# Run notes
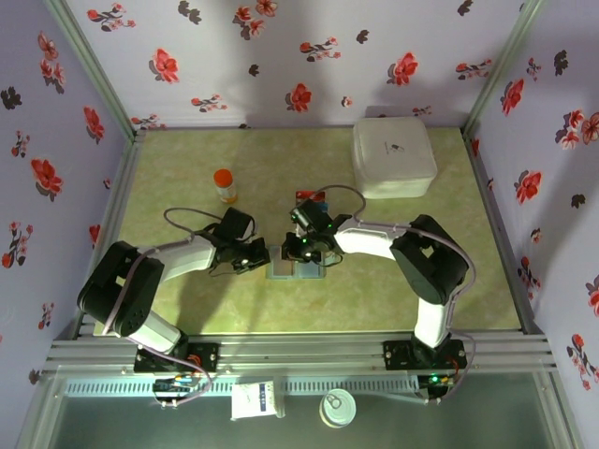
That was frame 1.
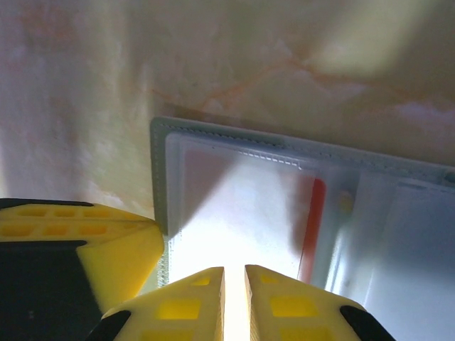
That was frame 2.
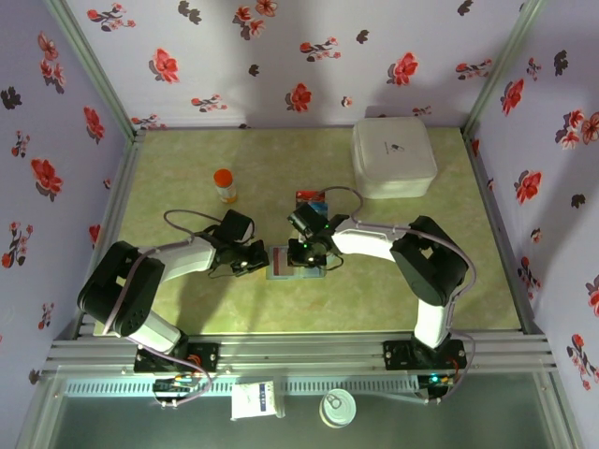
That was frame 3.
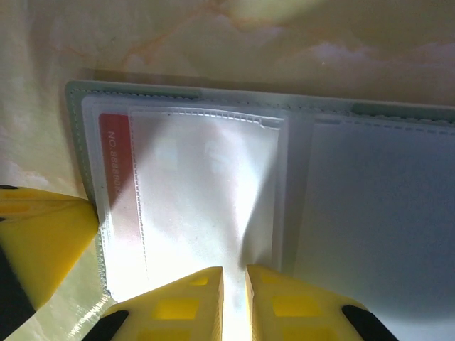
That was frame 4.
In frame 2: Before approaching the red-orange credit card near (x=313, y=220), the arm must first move 25 millimetres right and 21 millimetres up.
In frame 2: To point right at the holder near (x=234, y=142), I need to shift 0 millimetres right and 40 millimetres up.
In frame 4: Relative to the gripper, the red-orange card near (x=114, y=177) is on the left.
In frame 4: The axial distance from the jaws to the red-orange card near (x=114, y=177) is 24 millimetres.
